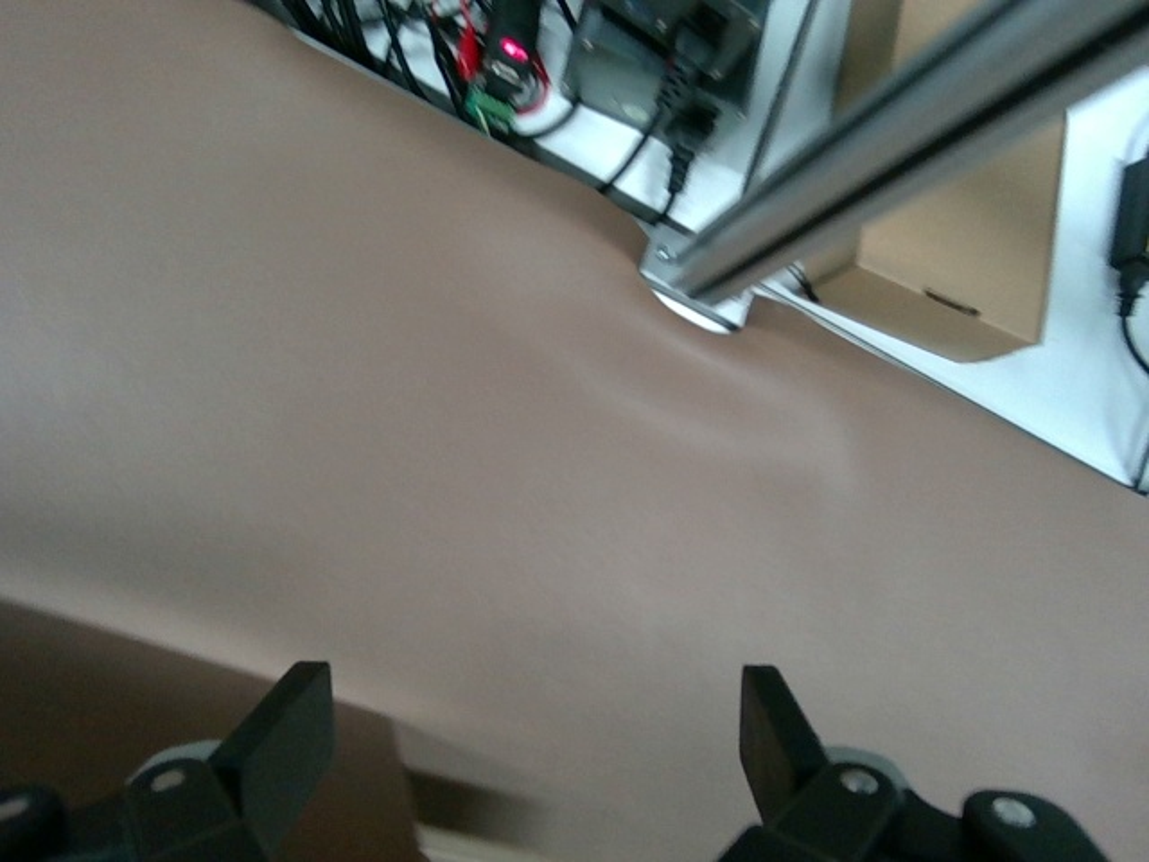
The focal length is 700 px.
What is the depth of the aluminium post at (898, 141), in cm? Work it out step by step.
True size ≈ 4.1 cm
Edges: (868, 90), (926, 188)
Size in pixels = √((926 − 868)² + (188 − 90)²) = 114 px
Distance from the camera = focal length × true size ÷ size in pixels = 700 × 4.1 ÷ 114 = 25.2 cm
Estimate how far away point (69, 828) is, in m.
0.100
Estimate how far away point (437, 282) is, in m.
0.424
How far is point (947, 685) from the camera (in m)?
0.511
